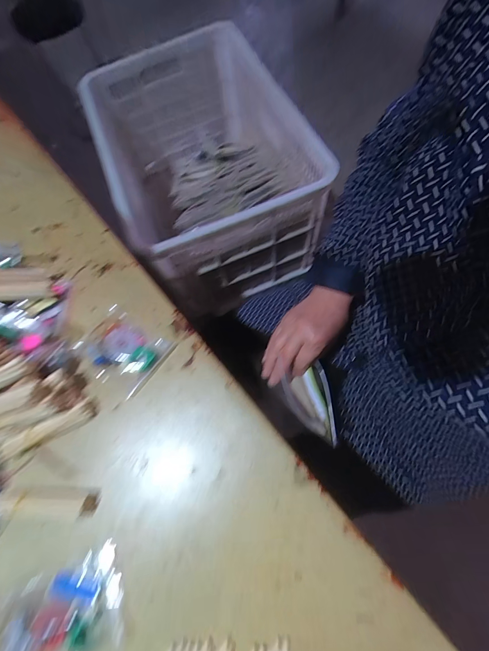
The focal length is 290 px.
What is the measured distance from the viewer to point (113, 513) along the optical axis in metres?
0.299

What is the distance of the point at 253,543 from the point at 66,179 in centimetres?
58.2

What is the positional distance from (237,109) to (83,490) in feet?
3.286

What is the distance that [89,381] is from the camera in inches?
13.86

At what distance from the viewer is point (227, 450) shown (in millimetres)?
313

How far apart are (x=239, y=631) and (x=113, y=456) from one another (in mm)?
203

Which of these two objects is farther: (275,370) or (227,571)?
(275,370)

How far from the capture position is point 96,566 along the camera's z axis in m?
0.283

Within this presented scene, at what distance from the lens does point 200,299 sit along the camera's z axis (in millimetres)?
747

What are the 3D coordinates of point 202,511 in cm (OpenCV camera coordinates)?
(-4.3, 19.2, 29.8)

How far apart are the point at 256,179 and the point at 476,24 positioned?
1.877 ft

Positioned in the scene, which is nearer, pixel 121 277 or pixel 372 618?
pixel 372 618

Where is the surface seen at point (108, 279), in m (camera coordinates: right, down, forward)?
(-0.185, -0.063, 0.393)

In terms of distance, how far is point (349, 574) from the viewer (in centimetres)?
26.3

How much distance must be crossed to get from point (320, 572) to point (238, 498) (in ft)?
0.313

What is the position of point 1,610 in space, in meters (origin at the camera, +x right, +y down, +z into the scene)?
(-0.235, 0.276, 0.279)

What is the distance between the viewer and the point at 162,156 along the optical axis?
0.996m

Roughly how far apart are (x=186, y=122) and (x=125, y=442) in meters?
1.025

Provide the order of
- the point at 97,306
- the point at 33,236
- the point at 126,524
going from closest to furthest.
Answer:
the point at 126,524 → the point at 97,306 → the point at 33,236

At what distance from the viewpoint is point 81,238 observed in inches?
17.12

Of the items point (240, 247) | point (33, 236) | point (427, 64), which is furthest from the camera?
point (240, 247)

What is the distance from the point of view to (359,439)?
44.3 cm

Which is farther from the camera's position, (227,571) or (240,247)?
(240,247)
